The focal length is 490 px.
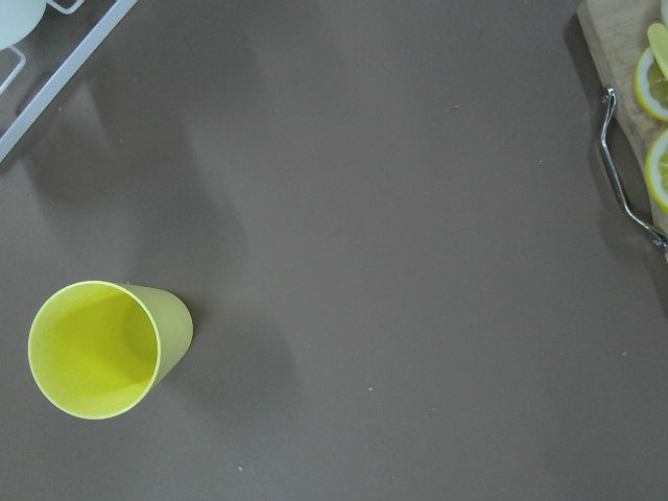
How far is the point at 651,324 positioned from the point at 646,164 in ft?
0.361

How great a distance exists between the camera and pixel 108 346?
329 mm

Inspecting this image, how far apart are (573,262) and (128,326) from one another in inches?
12.40

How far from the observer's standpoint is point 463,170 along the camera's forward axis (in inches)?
13.39

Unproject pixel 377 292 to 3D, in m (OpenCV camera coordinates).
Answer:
(0.030, 0.028, 0.342)

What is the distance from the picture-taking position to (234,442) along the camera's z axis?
1.134 ft

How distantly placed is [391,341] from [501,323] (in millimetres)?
77

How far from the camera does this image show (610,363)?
332 mm

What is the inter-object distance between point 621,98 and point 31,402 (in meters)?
0.464

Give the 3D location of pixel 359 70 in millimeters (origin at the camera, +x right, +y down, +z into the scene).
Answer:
(18, -130, 346)

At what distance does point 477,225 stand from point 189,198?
0.675 ft

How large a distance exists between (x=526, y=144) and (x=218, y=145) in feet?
0.714

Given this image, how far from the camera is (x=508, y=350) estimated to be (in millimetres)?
336

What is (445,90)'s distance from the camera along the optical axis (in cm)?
34.2

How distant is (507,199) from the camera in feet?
1.109

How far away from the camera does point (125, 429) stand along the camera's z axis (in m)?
0.350

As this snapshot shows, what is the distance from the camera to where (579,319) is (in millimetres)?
334

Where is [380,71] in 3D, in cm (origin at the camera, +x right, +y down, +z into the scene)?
(3.3, -12.9, 34.5)
